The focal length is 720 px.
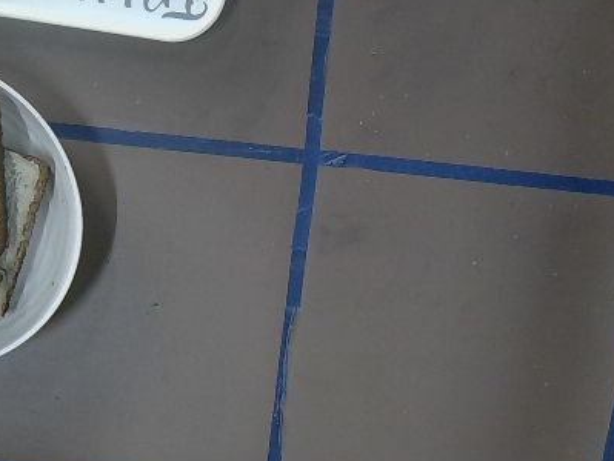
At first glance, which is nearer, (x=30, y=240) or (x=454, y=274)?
(x=30, y=240)

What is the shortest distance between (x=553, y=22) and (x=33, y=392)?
1.389 feet

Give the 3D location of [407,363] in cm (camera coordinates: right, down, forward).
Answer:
(6.9, 9.2, 49.3)

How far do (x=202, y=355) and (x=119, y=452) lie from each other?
93 millimetres

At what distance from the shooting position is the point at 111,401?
0.487 m

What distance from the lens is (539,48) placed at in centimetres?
47.1

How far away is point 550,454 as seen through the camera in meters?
0.505

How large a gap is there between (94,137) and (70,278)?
0.306 ft

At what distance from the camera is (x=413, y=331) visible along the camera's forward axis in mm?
490

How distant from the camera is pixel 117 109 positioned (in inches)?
18.31

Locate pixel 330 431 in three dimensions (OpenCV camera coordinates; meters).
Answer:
(0.016, 0.141, 0.496)

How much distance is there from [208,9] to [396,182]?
16.1 cm

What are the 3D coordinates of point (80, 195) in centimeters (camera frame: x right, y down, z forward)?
(-14.9, -2.3, 47.1)

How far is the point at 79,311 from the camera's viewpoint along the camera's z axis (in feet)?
1.571

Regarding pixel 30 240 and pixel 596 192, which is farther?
pixel 596 192

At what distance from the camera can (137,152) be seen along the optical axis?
469 mm

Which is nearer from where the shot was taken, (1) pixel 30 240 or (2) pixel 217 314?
(1) pixel 30 240

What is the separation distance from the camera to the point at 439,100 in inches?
18.59

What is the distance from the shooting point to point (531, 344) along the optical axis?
495 millimetres

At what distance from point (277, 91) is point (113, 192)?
0.127 metres

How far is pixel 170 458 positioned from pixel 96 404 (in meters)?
0.064
